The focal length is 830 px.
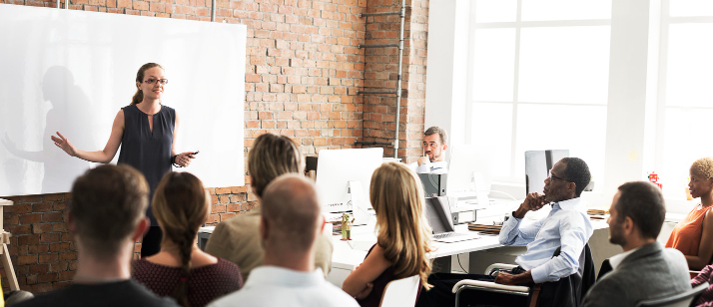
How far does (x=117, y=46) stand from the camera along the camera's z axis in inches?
227

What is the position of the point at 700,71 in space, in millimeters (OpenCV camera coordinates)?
(2952, -707, 7206)

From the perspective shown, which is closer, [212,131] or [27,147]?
[27,147]

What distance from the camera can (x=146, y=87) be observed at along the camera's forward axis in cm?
496

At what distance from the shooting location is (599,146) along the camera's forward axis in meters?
7.76

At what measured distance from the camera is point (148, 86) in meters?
4.95

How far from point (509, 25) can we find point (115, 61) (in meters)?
4.08

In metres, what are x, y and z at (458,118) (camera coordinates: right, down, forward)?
(1.04, -0.36, 8.48)

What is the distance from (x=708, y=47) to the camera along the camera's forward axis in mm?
7154

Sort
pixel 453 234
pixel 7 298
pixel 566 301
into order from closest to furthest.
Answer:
pixel 7 298 → pixel 566 301 → pixel 453 234

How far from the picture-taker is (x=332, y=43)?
8008 mm

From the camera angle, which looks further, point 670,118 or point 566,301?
point 670,118

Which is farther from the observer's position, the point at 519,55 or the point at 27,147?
the point at 519,55

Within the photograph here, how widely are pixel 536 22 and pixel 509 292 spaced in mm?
4548

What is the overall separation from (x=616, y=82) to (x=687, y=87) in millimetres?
597

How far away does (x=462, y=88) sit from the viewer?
848cm

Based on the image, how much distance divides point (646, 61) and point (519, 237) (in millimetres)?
3097

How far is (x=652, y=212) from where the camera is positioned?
268 centimetres

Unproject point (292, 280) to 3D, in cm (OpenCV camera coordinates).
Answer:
(-14, 28, 180)

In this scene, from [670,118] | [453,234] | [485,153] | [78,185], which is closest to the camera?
[78,185]

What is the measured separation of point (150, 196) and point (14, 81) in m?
1.17

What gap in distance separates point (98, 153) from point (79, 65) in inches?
29.7

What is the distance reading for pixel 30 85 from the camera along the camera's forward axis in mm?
5278
